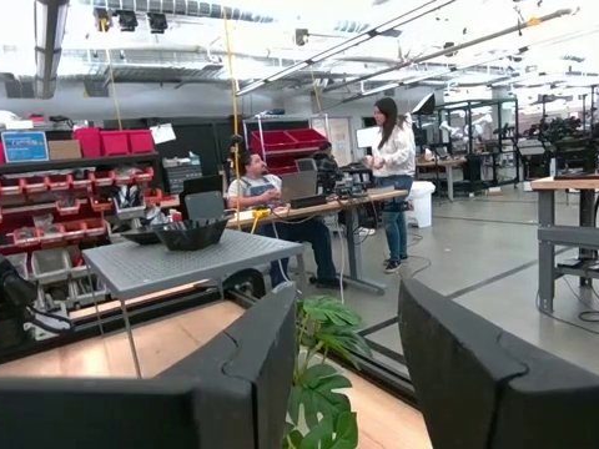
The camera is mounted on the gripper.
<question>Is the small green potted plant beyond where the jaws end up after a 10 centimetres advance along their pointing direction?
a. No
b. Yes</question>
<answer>b. Yes</answer>
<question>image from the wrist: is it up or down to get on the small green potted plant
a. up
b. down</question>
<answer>b. down</answer>
